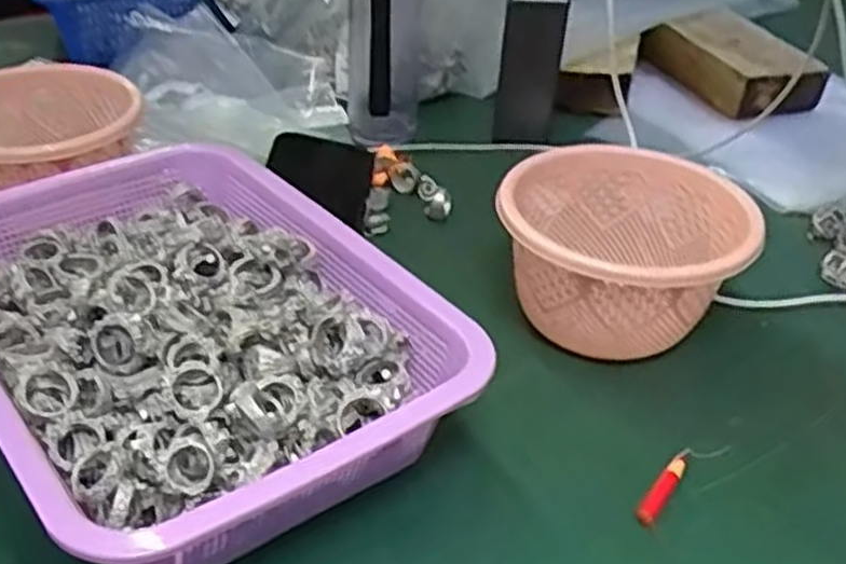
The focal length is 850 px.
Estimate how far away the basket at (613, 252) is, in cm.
52.9
